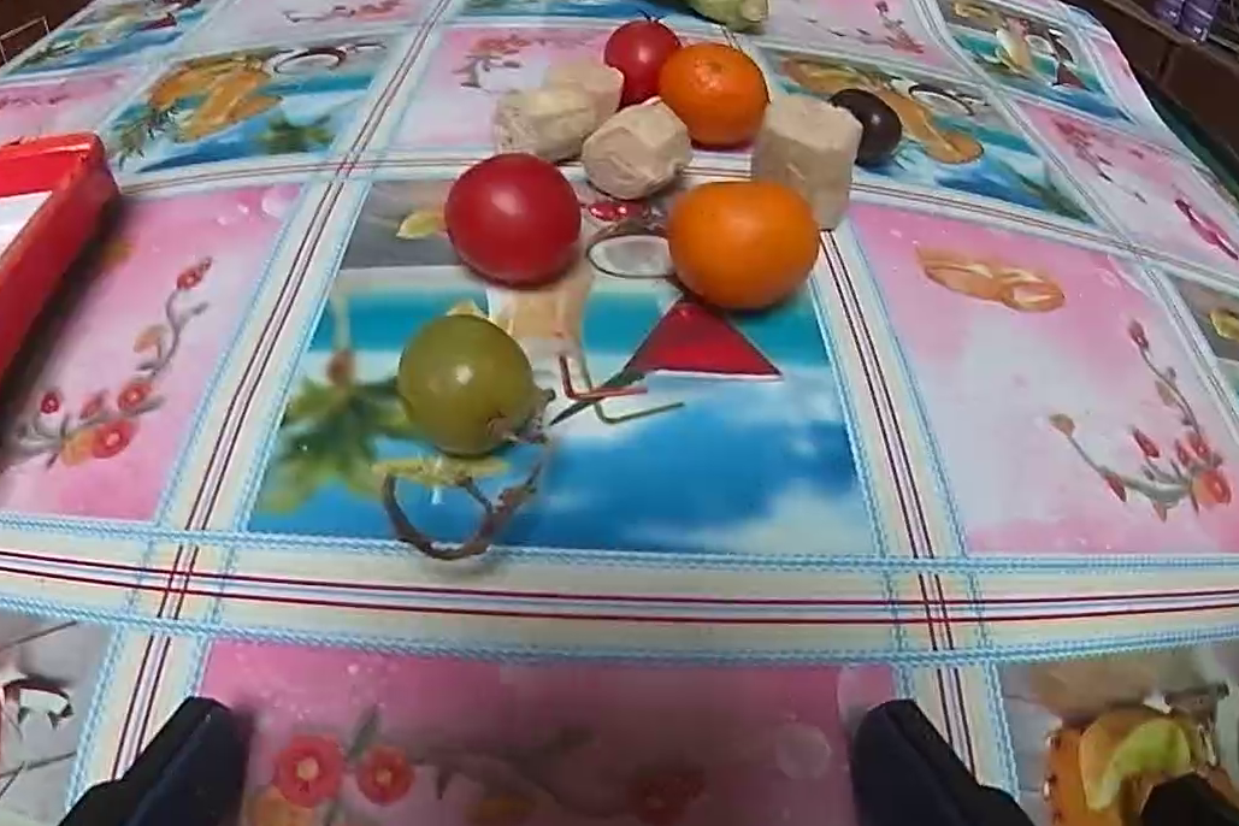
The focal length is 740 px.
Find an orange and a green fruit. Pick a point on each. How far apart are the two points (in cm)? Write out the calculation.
Orange: at (741, 236), depth ≈ 14.8 cm
Green fruit: at (467, 388), depth ≈ 13.0 cm
Difference in the image plane ≈ 6.6 cm
Depth difference = 14.8 − 13.0 = 1.8 cm
Total distance = √(difference in the image plane² + depth difference²) = √(6.6² + 1.8²) = 6.8 cm
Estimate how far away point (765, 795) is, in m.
0.106
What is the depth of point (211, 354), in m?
0.164
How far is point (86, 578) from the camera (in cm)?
12.7
